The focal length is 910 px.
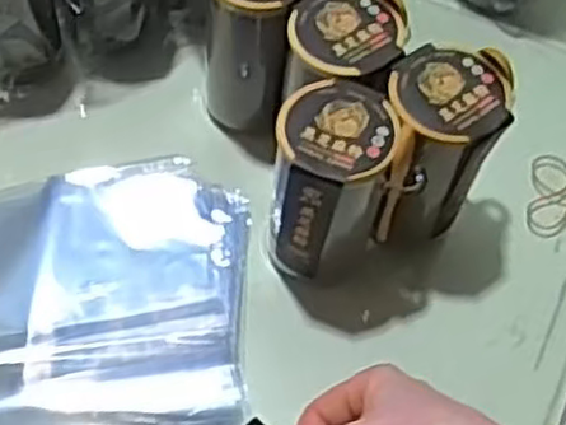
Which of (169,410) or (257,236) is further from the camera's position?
(257,236)

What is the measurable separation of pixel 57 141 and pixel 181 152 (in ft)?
0.29

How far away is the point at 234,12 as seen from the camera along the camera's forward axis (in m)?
0.57

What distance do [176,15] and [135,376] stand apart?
285 millimetres

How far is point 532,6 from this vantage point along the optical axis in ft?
2.34

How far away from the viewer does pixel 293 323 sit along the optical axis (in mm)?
598

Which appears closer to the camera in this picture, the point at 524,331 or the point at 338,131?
the point at 338,131

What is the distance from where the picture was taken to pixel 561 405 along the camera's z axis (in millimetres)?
578

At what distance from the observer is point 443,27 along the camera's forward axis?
2.427 feet

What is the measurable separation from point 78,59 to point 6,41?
6.3 centimetres

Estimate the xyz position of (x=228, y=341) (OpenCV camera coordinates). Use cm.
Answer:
(-3.4, 8.1, 56.8)

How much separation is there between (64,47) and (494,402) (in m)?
0.39

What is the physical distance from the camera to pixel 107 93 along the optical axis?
666 millimetres

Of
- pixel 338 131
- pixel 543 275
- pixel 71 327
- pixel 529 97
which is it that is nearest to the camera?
pixel 338 131

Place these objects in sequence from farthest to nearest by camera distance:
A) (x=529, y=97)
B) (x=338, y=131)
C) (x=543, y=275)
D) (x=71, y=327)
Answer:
(x=529, y=97) → (x=543, y=275) → (x=71, y=327) → (x=338, y=131)

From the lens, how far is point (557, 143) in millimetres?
669

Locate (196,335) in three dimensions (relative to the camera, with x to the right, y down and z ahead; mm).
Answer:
(-54, 77, 568)

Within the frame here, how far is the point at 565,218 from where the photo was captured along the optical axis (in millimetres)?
645

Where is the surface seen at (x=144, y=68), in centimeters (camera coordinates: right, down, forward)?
(-10.4, -10.8, 67.9)

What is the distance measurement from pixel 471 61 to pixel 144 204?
0.22 m

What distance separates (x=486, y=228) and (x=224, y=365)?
0.20 meters

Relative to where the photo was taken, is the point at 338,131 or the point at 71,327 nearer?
the point at 338,131

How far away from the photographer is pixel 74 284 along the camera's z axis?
0.58 meters
